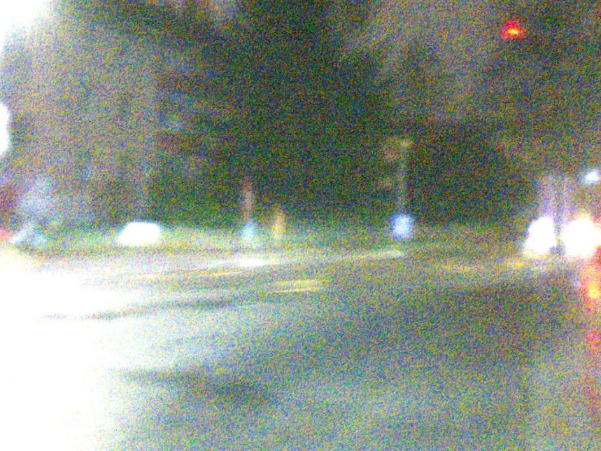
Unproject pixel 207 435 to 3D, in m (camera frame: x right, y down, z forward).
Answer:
(-0.60, 1.29, 7.30)

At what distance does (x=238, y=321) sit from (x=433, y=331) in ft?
8.14

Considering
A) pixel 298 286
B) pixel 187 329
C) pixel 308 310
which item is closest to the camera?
pixel 187 329

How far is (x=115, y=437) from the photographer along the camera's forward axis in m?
7.06

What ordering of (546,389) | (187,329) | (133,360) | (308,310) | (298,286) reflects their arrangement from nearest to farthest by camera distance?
(546,389) → (133,360) → (187,329) → (308,310) → (298,286)

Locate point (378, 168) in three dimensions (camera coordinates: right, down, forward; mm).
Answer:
(3652, -2585, 53977)

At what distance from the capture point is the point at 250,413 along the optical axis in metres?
8.14

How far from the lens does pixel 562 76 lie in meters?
61.7

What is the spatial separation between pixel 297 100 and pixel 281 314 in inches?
1507

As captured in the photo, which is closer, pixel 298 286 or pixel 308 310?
pixel 308 310

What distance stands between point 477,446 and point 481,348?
223 inches

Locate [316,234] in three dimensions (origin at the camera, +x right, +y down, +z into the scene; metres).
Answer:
(0.61, 0.32, 44.08)

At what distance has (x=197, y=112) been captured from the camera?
192 feet

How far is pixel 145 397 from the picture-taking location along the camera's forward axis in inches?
342

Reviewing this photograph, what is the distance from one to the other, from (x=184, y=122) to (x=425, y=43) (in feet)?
79.1

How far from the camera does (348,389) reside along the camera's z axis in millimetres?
9379

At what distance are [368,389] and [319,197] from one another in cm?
4281

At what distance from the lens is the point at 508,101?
63632mm

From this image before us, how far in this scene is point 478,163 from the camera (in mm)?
78268

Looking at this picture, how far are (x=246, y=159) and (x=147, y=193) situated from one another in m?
5.93

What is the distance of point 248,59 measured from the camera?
53.6 m

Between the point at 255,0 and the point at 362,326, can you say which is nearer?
the point at 362,326
